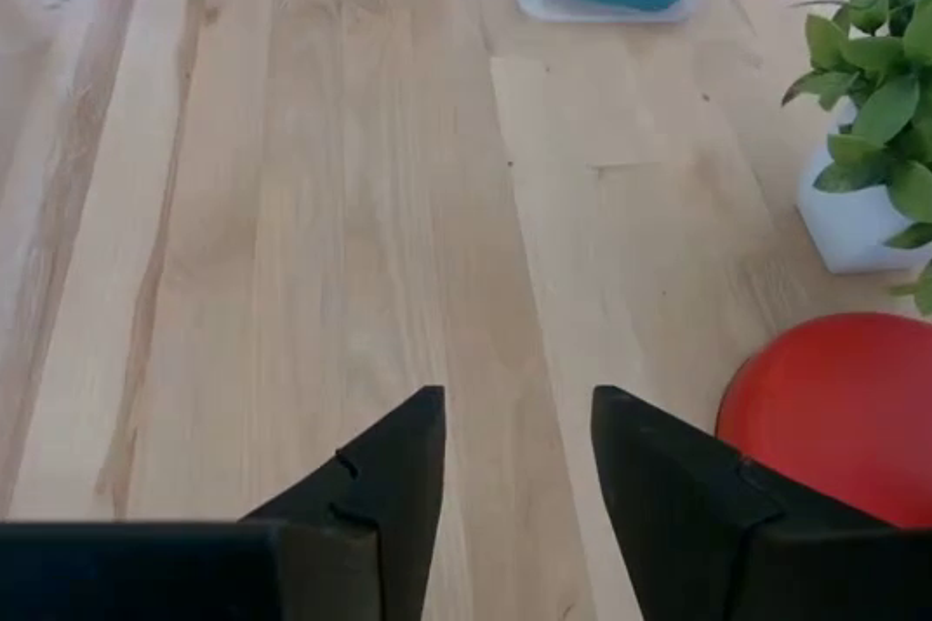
Determine the lateral and vertical displacement of the end effector required to align it with the plant in the end effector's frame. A rough figure will do.

144 mm to the right / 67 mm up

How far forward of the tool tip is the plant, along the tool axis? A rough figure will do.

around 110 mm

